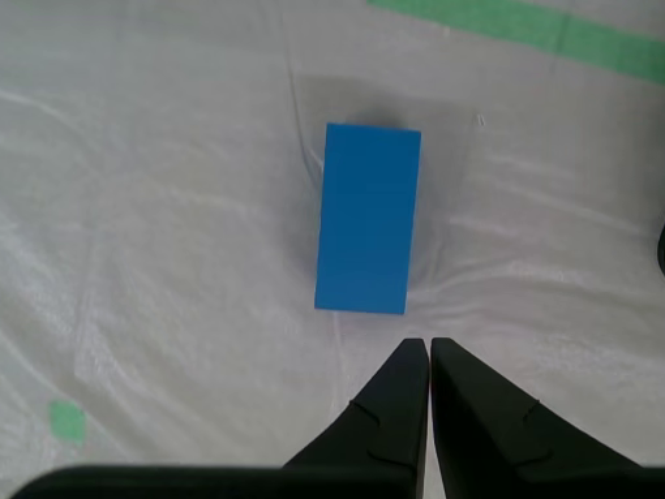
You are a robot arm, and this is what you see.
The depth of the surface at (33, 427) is 281 millimetres.
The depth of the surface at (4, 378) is 279 millimetres.
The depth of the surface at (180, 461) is 279 millimetres.
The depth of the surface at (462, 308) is 260 millimetres.
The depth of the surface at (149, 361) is 273 millimetres.
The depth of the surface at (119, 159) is 262 millimetres.
